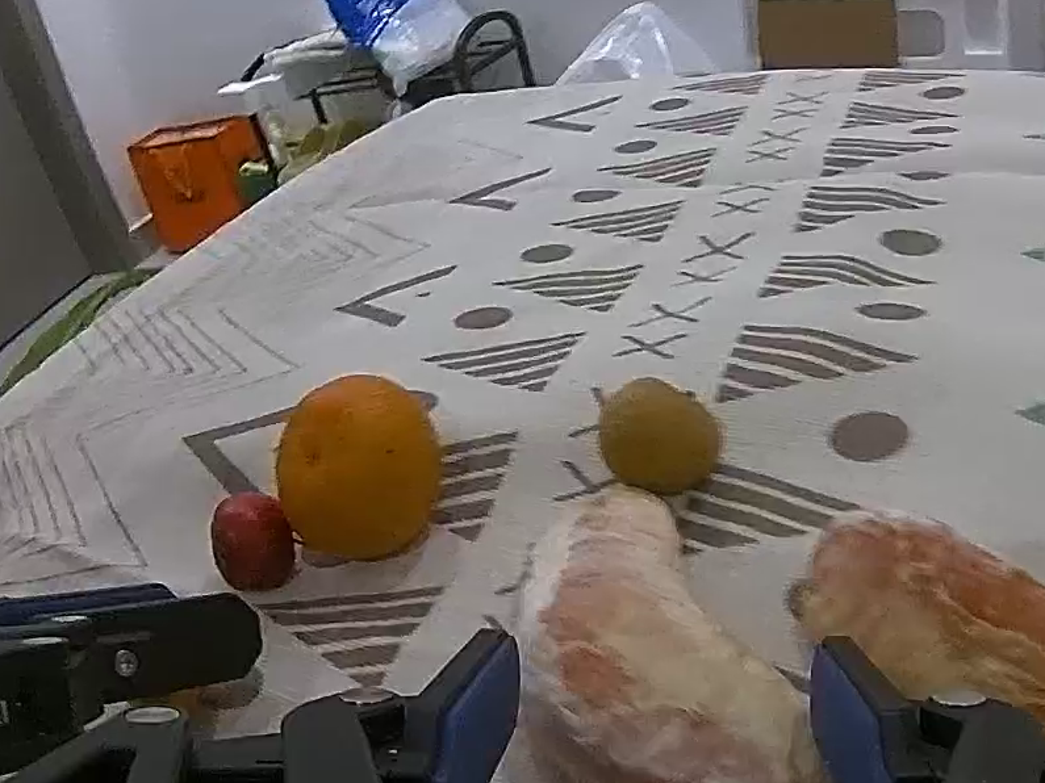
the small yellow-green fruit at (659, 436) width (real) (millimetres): 28
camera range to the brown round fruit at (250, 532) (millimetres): 221
